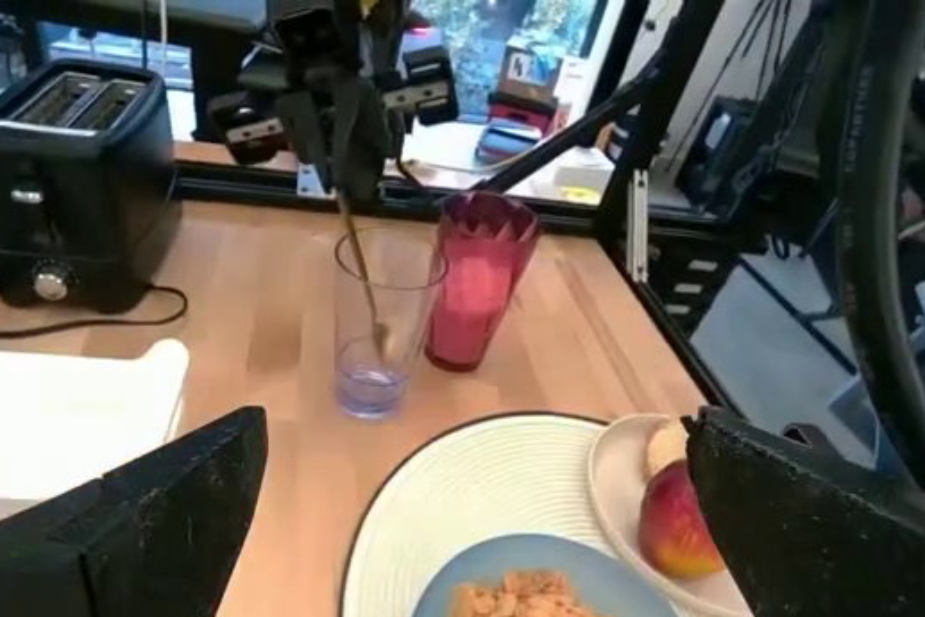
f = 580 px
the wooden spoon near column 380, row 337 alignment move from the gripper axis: 40 mm to the left, 104 mm down.
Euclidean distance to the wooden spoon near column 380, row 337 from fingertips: 340 mm.
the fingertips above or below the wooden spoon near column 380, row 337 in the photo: Below.
